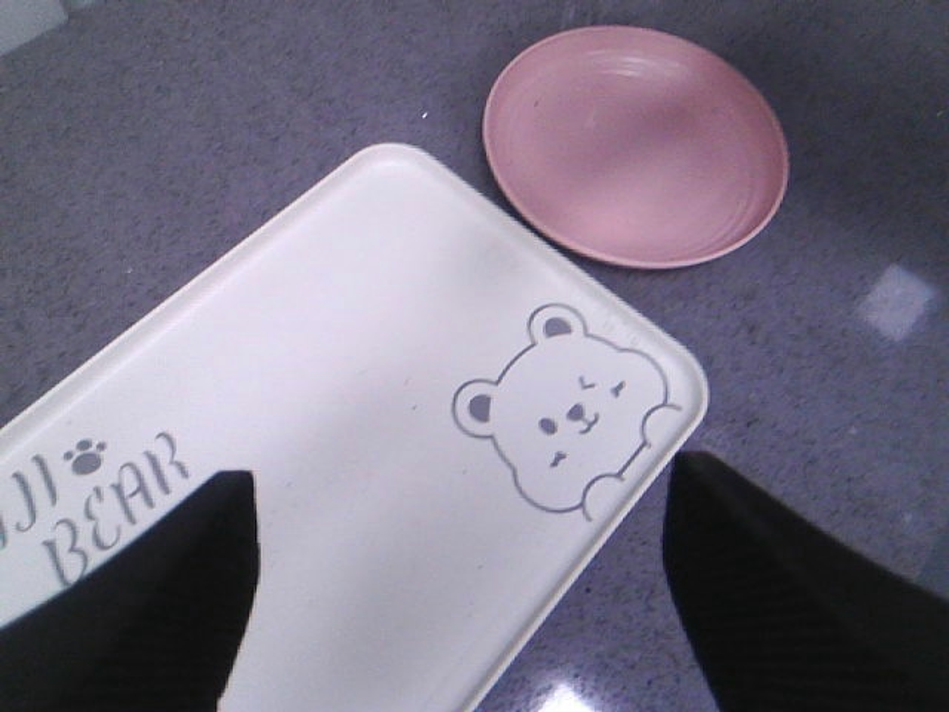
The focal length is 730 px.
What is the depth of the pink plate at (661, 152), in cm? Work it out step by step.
True size ≈ 19.7 cm
Edge pixels: (485, 117), (786, 177)
Size in the image = √((786 - 485)² + (177 - 117)²) = 307 px
Depth = focal length × true size / size in the image = 730 × 19.7 / 307 = 46.8 cm
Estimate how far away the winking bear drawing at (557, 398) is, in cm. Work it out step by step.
True size ≈ 8.7 cm
Edge pixels: (515, 356), (626, 466)
Size in the image = √((626 - 515)² + (466 - 356)²) = 156 px
Depth = focal length × true size / size in the image = 730 × 8.7 / 156 = 40.7 cm
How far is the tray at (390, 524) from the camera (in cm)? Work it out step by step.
True size ≈ 27.0 cm
Edge pixels: (137, 325), (529, 634)
Size in the image = √((529 - 137)² + (634 - 325)²) = 499 px
Depth = focal length × true size / size in the image = 730 × 27.0 / 499 = 39.5 cm
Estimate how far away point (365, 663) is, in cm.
35.4
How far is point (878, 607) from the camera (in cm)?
7.5
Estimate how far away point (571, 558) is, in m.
0.382
